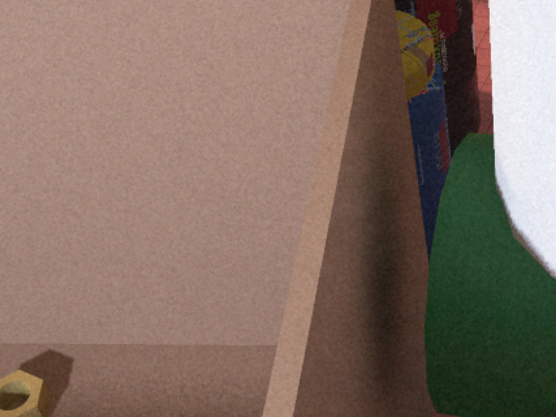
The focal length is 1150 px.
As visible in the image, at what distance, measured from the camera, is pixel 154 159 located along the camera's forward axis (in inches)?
18.68

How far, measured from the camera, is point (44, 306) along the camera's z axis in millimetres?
556

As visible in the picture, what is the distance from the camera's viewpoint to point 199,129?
458 mm

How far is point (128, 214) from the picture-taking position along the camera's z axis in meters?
0.500

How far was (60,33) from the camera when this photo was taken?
43.6 cm

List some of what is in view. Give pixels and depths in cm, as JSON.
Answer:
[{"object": "nut", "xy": [12, 394], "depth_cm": 55.0}]

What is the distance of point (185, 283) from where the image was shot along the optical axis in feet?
1.729

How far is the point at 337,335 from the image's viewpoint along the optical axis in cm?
29.9

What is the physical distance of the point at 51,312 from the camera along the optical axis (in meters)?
0.558
